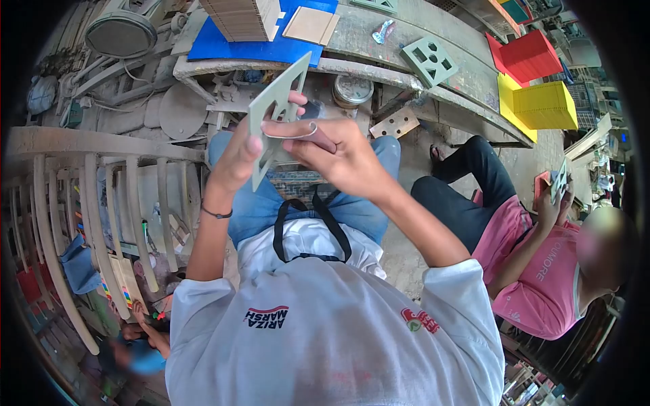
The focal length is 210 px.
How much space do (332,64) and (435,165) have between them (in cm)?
90.4

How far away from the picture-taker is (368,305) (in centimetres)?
21.3

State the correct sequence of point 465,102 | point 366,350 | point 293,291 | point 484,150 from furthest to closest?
point 484,150
point 465,102
point 293,291
point 366,350

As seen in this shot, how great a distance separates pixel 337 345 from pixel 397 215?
15.3 cm

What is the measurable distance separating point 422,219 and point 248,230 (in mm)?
367

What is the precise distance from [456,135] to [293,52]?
113.8 centimetres

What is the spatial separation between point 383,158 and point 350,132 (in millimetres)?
384

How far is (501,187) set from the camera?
556mm

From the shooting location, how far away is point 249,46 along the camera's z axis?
1.198 feet

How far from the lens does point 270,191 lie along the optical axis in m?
0.506

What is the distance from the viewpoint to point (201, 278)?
0.892ft

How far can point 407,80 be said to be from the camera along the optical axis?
42.1cm

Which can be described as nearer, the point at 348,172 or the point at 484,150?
the point at 348,172

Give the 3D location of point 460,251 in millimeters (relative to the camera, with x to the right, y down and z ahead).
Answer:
(212, 65, 258)

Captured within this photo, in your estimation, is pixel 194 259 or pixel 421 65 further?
pixel 421 65

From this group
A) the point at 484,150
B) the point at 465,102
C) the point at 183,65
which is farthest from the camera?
the point at 484,150

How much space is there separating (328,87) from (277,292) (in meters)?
0.722

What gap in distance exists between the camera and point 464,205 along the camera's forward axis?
580 mm

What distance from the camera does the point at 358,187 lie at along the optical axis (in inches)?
7.70

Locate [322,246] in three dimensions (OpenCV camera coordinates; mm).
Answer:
(4, 73, 400)

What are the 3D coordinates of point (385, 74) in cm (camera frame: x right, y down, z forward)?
(16.0, -33.0, 41.8)

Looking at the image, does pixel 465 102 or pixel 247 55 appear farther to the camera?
pixel 465 102

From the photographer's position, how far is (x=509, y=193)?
539 millimetres
